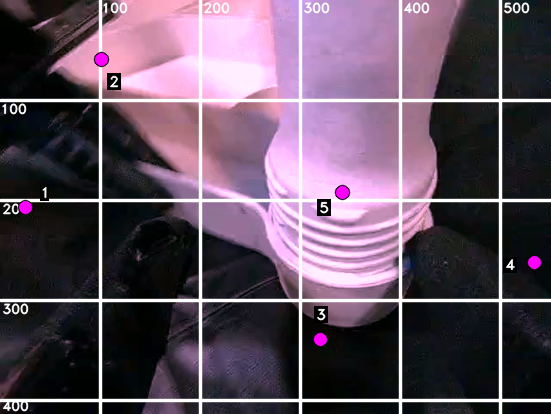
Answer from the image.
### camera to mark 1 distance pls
~22.2 centimeters

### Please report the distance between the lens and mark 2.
~30.7 centimeters

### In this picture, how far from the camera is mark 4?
~16.3 centimeters

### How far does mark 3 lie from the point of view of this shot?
~14.4 centimeters

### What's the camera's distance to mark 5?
~8.1 centimeters

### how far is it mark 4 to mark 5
~14.0 centimeters

